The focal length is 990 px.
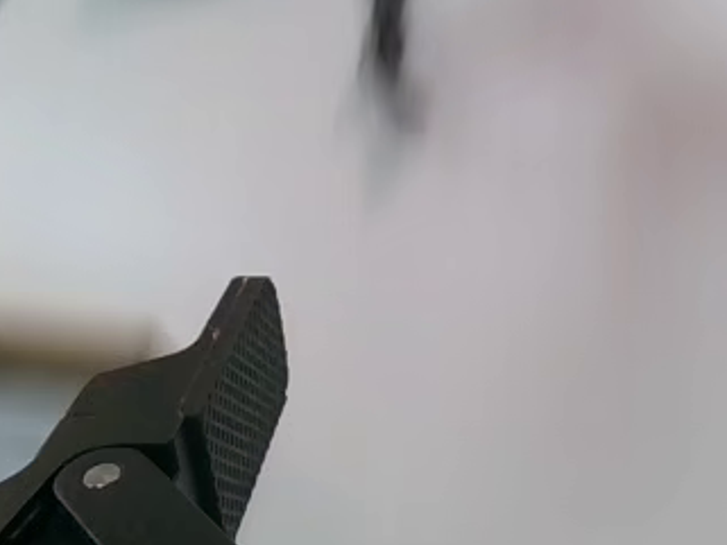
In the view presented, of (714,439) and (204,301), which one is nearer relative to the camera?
(714,439)

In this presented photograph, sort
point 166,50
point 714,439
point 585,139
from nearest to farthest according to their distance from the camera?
point 714,439 → point 585,139 → point 166,50

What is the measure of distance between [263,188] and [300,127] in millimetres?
43

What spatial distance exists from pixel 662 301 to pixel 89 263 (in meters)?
0.28

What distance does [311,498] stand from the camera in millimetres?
414

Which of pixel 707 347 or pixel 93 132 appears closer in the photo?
pixel 707 347

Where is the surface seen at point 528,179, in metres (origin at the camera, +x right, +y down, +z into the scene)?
(0.082, -0.046, 0.480)

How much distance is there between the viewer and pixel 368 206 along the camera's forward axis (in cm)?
49.6

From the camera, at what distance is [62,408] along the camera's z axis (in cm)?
47.4

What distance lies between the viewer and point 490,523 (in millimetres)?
386

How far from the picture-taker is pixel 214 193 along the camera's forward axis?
0.53 meters

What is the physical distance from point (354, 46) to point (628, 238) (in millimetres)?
210

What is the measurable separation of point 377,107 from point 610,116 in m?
0.13

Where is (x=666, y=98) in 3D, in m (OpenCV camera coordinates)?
(0.155, -0.090, 0.487)

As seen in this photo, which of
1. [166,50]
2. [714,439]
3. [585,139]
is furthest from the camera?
[166,50]

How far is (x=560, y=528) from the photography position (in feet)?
1.24

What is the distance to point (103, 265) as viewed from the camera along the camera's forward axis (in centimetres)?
51.8

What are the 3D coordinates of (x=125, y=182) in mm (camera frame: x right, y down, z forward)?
(-122, -48, 548)

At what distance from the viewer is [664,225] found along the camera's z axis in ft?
1.45

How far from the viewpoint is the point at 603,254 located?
1.450ft

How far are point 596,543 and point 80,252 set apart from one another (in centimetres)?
30.1

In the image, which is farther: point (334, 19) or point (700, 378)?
point (334, 19)

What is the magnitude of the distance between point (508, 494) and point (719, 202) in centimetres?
16.9
